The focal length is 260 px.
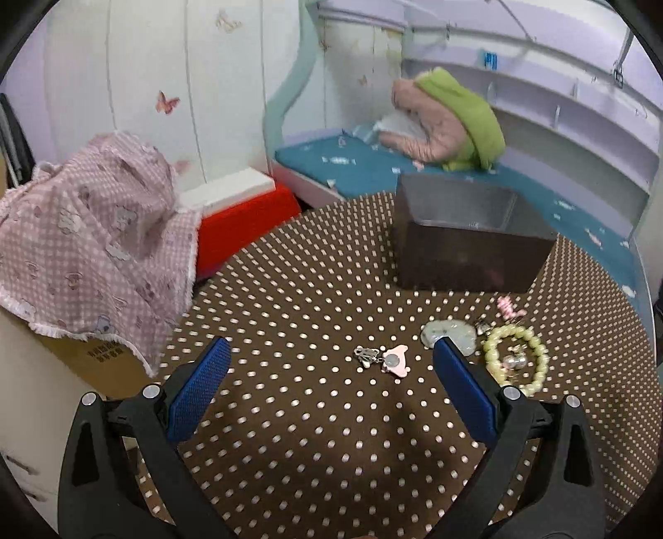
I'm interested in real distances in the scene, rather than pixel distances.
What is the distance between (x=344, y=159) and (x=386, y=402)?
1235mm

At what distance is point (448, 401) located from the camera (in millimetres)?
138

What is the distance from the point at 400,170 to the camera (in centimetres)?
111.7

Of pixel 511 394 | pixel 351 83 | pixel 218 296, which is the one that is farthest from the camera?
pixel 351 83

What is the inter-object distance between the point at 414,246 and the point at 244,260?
16.2 centimetres

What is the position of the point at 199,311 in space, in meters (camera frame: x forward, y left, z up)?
(0.197, 0.114, -0.038)

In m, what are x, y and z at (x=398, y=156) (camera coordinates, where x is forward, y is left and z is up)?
(1.266, -0.367, 0.607)

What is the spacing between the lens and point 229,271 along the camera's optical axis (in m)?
0.23

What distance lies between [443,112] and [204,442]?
4.630 feet

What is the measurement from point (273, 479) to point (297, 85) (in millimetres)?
1568

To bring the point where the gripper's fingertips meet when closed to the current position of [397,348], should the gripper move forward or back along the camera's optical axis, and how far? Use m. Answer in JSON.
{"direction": "forward", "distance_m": 0.035}

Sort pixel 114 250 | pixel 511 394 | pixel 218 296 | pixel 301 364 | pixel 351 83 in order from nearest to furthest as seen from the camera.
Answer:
pixel 511 394
pixel 301 364
pixel 218 296
pixel 114 250
pixel 351 83

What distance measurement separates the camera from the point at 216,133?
1.08 metres

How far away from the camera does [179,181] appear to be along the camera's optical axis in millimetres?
1099

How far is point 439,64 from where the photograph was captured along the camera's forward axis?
4.003ft

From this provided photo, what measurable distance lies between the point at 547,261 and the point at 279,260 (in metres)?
0.32

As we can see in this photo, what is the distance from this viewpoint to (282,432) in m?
0.13

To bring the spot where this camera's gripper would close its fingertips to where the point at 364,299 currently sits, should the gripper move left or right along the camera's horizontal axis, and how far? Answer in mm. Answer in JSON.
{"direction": "right", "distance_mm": 27}

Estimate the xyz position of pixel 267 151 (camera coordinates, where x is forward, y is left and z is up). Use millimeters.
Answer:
(1314, 364, 661)

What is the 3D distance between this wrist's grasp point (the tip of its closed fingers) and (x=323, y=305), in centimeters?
7.2

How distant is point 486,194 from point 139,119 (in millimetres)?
1343

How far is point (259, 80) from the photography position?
40.77 inches

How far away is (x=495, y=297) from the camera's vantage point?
0.20 m

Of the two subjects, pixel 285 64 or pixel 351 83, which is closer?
pixel 285 64

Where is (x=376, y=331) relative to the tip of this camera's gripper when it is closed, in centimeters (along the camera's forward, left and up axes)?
(5.2, -3.4, -1.3)

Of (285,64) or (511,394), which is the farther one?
(285,64)
